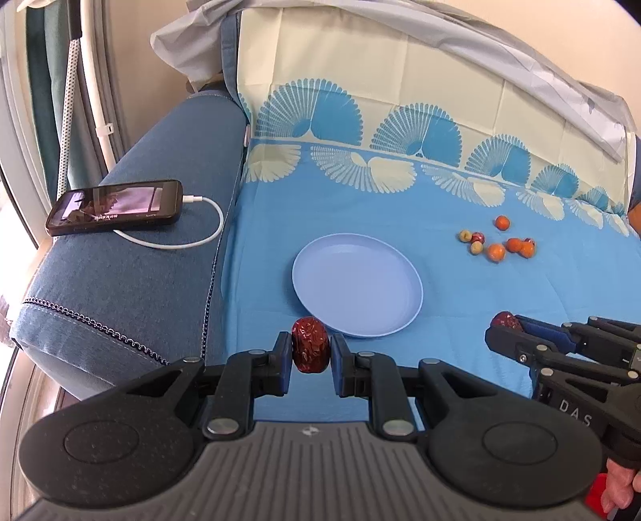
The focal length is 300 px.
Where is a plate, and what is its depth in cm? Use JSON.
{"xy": [352, 281], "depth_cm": 45.6}
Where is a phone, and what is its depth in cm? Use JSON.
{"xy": [150, 203], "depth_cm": 28.0}
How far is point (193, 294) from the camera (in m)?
0.307
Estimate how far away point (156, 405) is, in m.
0.062
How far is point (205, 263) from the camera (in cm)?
35.5
